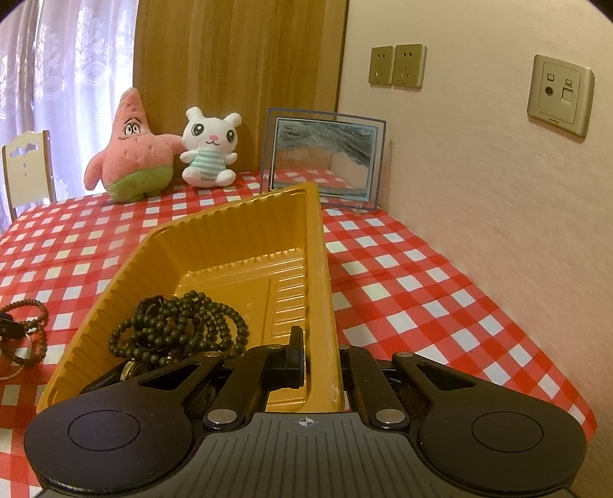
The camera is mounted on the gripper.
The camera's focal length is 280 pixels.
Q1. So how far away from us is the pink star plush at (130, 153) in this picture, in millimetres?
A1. Roughly 452 millimetres.

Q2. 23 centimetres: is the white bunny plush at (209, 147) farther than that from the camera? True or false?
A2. True.

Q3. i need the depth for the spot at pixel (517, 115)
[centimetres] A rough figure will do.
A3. Roughly 25 centimetres.

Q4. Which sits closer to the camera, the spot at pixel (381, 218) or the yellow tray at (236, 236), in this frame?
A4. The yellow tray at (236, 236).

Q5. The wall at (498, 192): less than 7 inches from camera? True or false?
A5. False.

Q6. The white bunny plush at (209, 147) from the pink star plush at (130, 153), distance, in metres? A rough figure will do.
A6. Roughly 0.17 metres.

